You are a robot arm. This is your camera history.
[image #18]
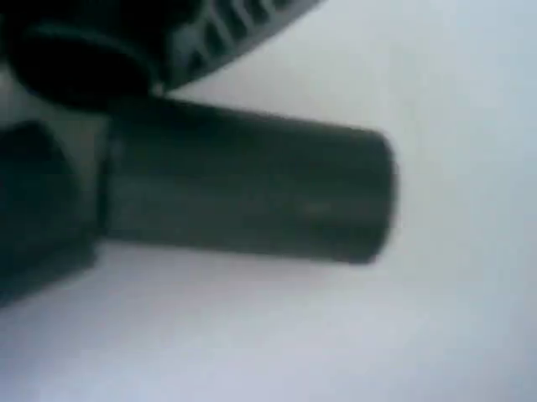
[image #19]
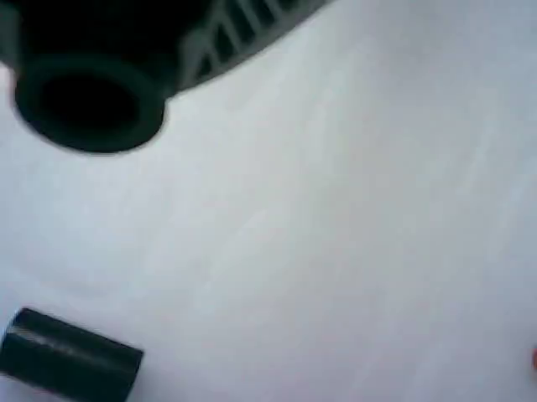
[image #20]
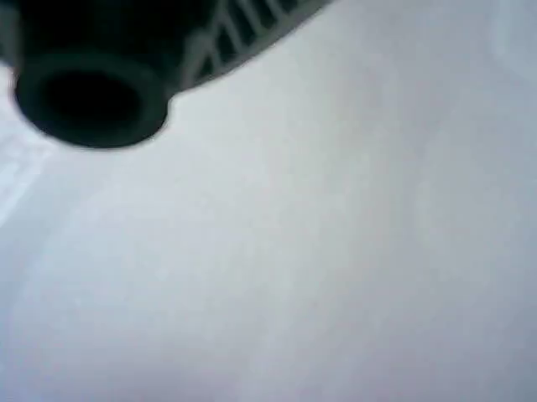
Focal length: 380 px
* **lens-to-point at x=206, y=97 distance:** 0.20 m.
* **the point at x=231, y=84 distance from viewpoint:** 0.19 m.
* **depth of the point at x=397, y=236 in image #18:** 0.14 m.
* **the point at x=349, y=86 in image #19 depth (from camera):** 0.25 m.
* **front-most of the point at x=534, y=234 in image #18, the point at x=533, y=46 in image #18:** The point at x=533, y=46 in image #18.
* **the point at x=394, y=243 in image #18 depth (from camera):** 0.14 m.
